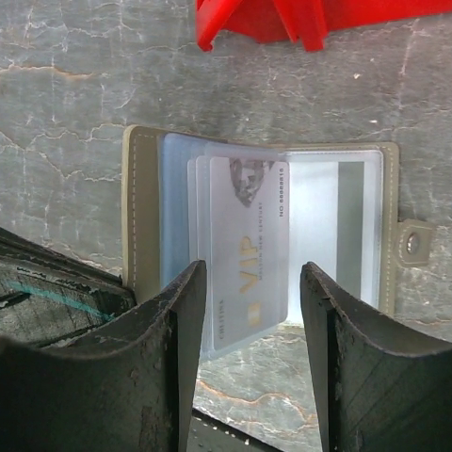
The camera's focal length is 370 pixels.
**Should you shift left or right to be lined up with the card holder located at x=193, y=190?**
Left.

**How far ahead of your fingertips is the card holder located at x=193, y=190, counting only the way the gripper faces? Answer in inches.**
0.9 in.

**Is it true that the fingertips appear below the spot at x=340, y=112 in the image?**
Yes.

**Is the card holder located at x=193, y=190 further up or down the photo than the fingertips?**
Up.

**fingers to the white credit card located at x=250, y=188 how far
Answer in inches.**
1.7 in.

